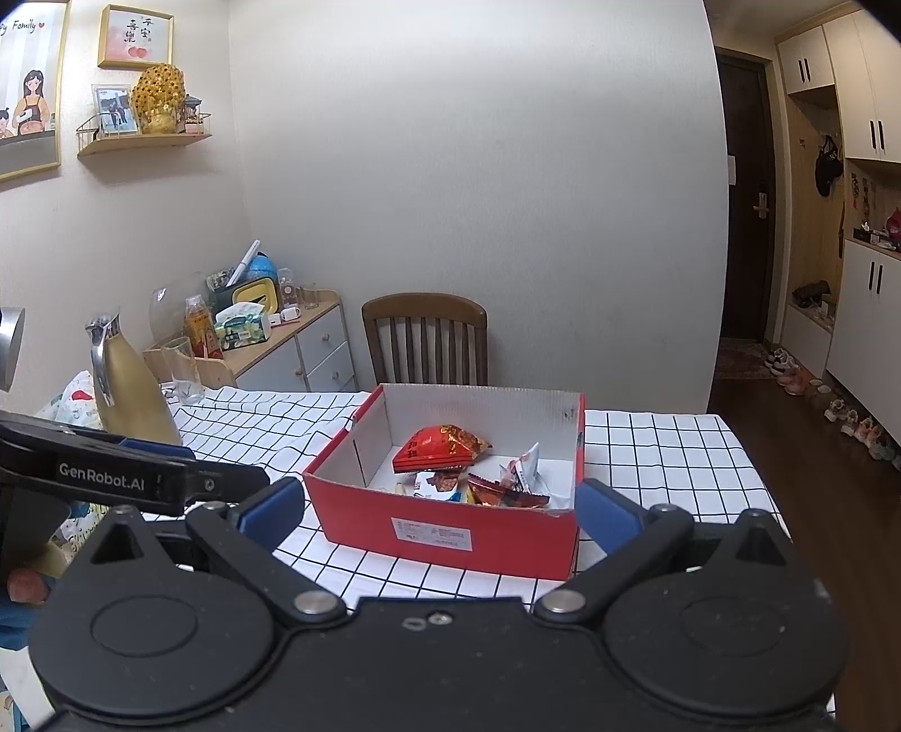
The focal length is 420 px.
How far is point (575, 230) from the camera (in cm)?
110.0
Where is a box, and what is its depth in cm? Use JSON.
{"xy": [450, 532], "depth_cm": 36.9}
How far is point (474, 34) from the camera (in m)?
0.887
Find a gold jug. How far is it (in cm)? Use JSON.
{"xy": [126, 385], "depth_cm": 54.1}
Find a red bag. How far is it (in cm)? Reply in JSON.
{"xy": [439, 447], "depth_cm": 50.1}
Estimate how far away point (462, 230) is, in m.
1.182
